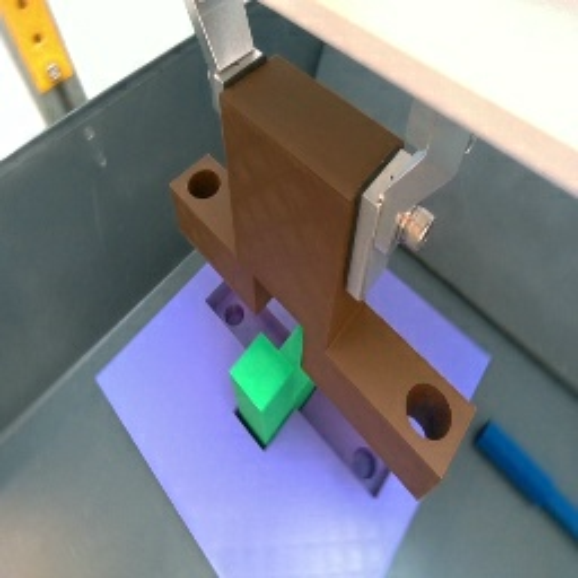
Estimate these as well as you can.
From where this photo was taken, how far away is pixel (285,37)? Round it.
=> The depth is 41 cm.
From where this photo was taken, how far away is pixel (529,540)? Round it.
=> The depth is 28 cm.
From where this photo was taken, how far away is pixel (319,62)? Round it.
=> The depth is 47 cm.
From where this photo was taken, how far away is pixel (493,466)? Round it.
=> The depth is 30 cm.
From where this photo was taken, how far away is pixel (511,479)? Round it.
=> The depth is 30 cm.
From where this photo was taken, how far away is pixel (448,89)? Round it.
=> The depth is 7 cm.
